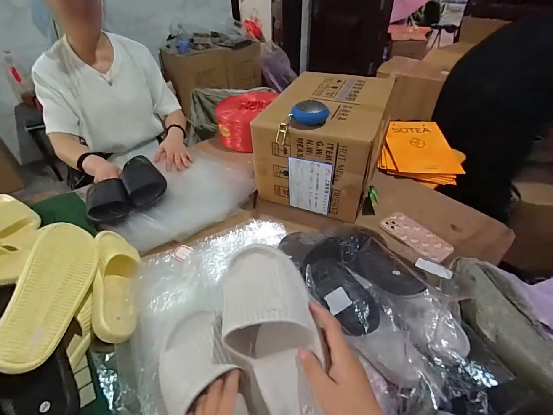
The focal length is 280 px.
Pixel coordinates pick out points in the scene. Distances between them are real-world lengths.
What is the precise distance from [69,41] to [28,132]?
1.394 m

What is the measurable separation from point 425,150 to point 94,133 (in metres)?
1.098

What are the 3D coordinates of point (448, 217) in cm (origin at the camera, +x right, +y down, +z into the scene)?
(45.7, 2.6, 75.0)

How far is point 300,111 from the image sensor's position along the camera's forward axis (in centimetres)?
61.0

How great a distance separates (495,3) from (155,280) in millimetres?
2372

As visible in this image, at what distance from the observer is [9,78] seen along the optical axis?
1.716m

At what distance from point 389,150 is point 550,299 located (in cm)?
53.1

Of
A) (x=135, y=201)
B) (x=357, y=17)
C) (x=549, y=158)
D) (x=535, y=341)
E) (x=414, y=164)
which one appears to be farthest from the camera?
(x=357, y=17)

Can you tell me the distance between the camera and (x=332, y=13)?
241.4 centimetres

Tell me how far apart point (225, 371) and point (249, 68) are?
90.76 inches

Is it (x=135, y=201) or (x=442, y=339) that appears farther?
(x=135, y=201)

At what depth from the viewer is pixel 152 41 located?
2.049m

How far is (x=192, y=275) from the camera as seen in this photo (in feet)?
1.838

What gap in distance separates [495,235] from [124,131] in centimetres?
116.6

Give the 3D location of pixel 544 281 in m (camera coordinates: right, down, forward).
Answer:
(0.658, 0.181, 0.694)

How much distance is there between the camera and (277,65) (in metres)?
2.280

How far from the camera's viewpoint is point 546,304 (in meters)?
0.649

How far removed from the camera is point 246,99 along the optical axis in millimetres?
1004

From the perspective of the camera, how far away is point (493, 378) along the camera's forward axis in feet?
1.410

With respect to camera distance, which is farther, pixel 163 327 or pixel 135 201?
pixel 135 201

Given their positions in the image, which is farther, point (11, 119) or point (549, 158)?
point (11, 119)

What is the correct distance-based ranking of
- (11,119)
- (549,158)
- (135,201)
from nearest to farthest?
1. (135,201)
2. (549,158)
3. (11,119)

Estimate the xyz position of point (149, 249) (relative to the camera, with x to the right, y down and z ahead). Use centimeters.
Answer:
(-28.7, 9.5, 64.0)
